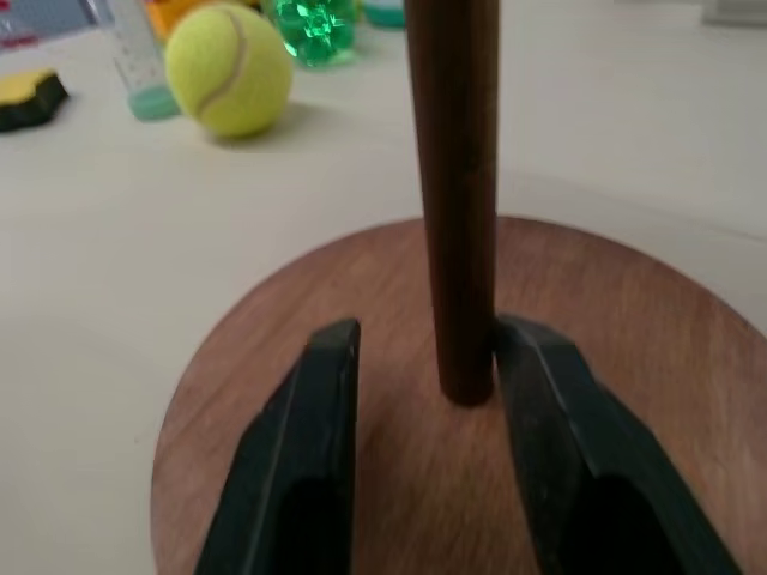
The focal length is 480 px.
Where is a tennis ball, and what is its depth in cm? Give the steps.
Position in the image: (228, 60)
Endpoints: (175, 96), (281, 43)
Size in pixels = √((281 − 175)² + (96 − 43)²) = 119 px
Real size ≈ 6.0 cm
Depth = focal length × real size ÷ size in pixels = 480 × 6.0 ÷ 119 = 24.2 cm
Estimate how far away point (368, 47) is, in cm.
37.5
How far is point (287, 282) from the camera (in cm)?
14.5
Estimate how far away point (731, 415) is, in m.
0.099
